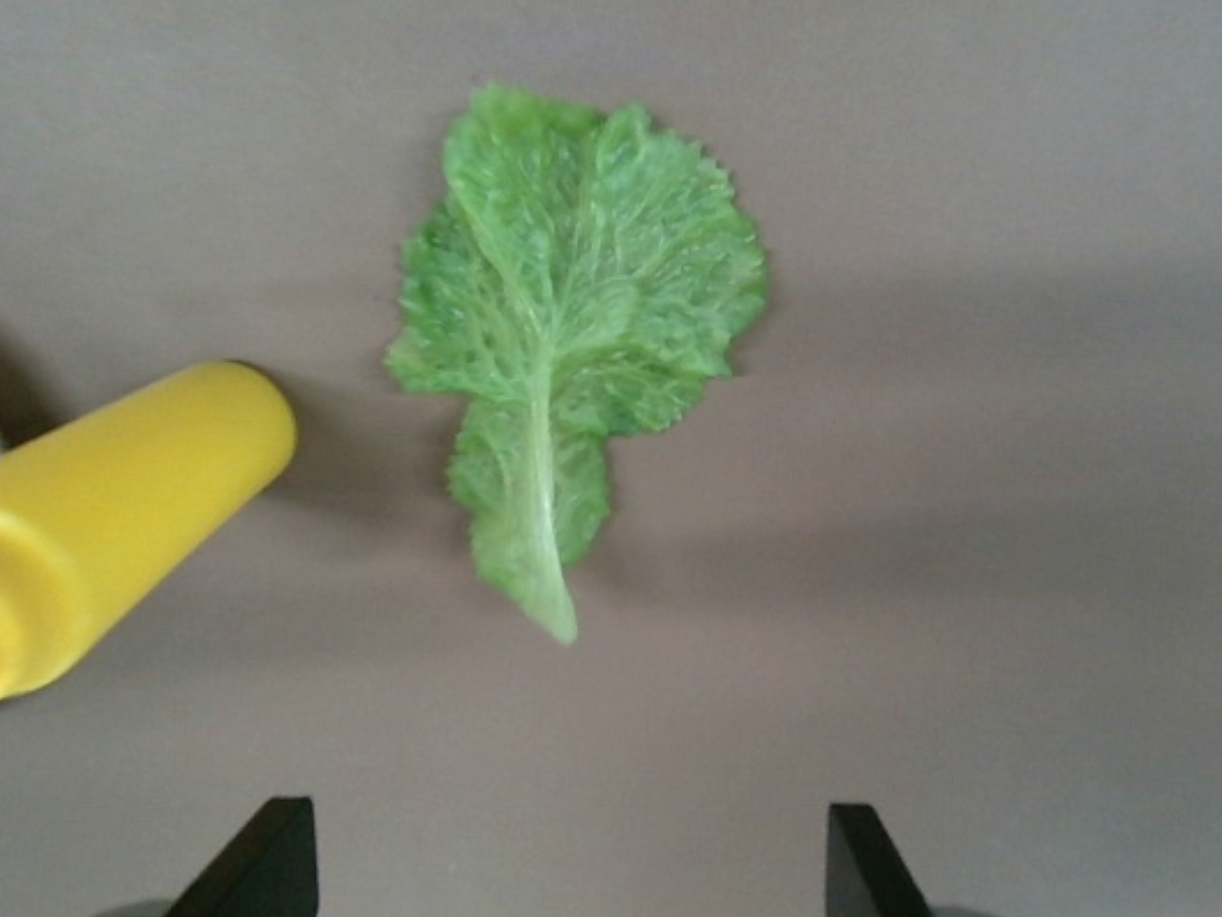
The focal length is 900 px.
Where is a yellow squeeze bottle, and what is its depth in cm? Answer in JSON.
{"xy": [24, 560], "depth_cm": 18.1}
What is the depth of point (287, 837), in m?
0.138
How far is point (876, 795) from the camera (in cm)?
37.9
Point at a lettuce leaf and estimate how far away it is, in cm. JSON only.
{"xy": [583, 278], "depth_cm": 28.4}
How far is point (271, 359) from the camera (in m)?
0.311
